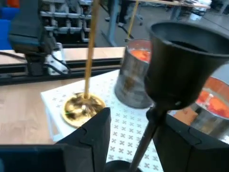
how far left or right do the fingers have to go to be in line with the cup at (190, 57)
It comes to 0.7 inches right.

